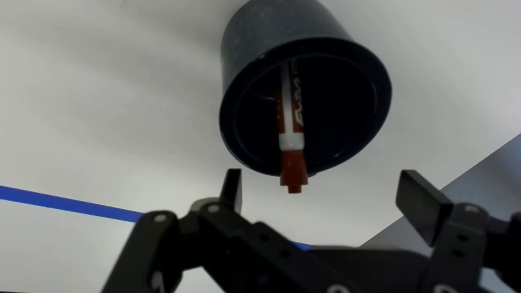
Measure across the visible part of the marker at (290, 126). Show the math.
Actual span ≈ 1.6 cm
Edges: (278, 127), (303, 126)
Apparent span = √((303 - 278)² + (127 - 126)²) = 25 px
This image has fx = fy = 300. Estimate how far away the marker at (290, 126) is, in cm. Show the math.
Depth = focal length · actual span / apparent span = 300 · 1.6 / 25 = 19.2 cm
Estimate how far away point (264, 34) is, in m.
0.167
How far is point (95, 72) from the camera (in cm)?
23.8
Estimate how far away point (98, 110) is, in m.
0.261
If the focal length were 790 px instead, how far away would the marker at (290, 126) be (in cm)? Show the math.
Depth = focal length · actual span / apparent span = 790 · 1.6 / 25 = 50.6 cm
